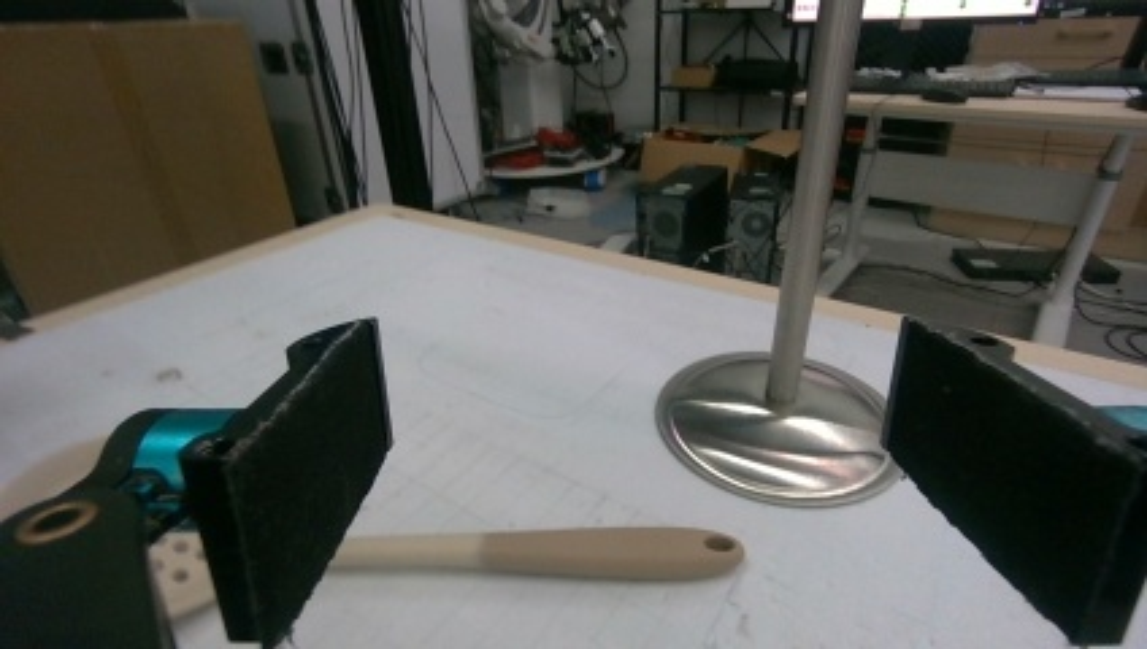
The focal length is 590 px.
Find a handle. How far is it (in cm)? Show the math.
Pixel: (607, 553)
Endpoints: (538, 531), (538, 574)
Span in the image = 574 - 531 = 43 px
Actual span: about 1.9 cm
Depth = focal length * actual span / span in the image = 590 * 1.9 / 43 = 26.1 cm
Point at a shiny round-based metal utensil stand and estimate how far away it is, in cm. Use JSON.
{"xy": [802, 458], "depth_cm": 31.8}
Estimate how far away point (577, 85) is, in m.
3.409
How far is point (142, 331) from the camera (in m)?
0.509
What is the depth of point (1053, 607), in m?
0.063
